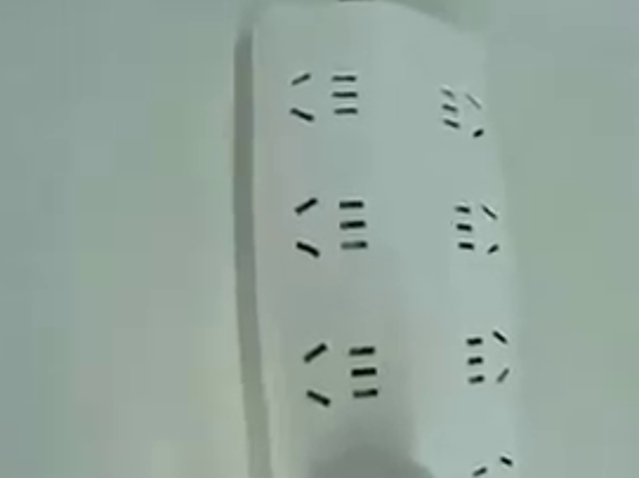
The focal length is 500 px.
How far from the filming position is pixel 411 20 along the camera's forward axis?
18.0 cm

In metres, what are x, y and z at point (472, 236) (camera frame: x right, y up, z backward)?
(0.053, 0.002, -0.168)

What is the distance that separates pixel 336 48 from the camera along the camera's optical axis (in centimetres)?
17.1

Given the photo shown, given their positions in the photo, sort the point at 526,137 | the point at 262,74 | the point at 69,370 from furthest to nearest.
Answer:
the point at 526,137 → the point at 262,74 → the point at 69,370

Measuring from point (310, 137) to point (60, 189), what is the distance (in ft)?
0.294

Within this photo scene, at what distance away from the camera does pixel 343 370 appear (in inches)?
5.78

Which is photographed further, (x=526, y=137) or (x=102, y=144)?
(x=526, y=137)

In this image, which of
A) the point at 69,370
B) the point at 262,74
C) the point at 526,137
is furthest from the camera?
the point at 526,137

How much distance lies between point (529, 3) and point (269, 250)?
212mm

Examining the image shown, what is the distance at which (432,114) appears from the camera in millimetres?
173

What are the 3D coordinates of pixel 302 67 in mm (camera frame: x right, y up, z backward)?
(-7, 61, -170)

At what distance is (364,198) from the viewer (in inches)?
6.27

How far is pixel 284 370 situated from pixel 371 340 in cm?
2.9

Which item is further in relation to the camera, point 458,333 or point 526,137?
point 526,137

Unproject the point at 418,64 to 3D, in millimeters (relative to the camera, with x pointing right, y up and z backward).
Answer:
(35, 66, -176)

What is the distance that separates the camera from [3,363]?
0.143 meters

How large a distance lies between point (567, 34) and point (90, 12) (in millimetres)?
247

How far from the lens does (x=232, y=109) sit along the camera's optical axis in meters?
0.184

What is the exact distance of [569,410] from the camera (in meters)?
0.200

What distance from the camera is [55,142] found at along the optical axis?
163mm

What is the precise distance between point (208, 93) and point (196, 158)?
28 millimetres

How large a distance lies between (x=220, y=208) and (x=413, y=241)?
0.069 m

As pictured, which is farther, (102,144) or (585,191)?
(585,191)
